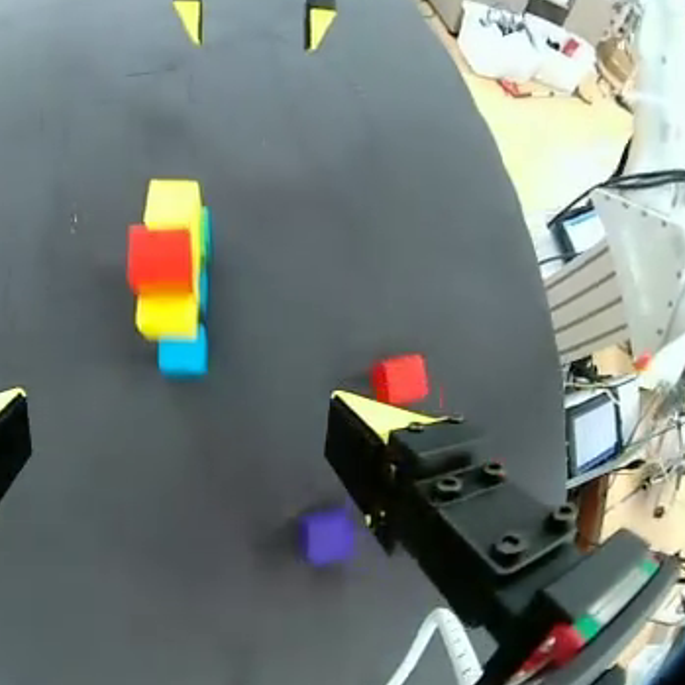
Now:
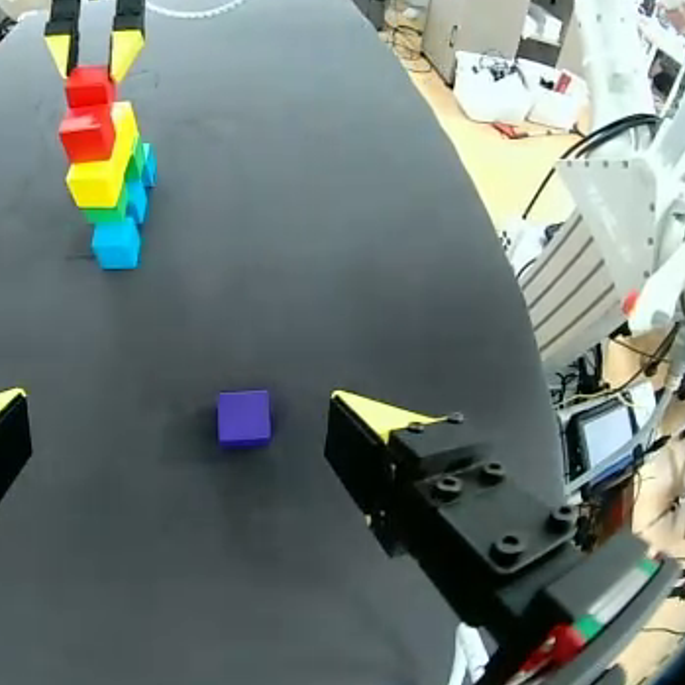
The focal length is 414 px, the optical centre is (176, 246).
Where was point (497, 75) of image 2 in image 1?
[505, 30]
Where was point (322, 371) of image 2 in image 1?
hidden
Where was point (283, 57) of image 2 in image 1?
[335, 57]
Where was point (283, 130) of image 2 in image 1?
[351, 173]
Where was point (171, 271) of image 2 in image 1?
[245, 378]
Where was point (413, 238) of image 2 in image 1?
[480, 322]
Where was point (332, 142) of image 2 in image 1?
[404, 192]
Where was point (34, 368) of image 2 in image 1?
[106, 491]
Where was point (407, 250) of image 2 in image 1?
[475, 337]
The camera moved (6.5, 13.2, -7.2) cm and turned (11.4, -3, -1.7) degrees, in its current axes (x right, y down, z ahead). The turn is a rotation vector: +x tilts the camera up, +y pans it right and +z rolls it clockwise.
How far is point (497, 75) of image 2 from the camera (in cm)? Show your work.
In image 1: (505, 30)
Lens distortion: too large to triangulate
Depth ≈ 136.4 cm
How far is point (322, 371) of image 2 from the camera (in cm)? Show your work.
In image 1: hidden, so can't triangulate
Depth ≈ 26.4 cm
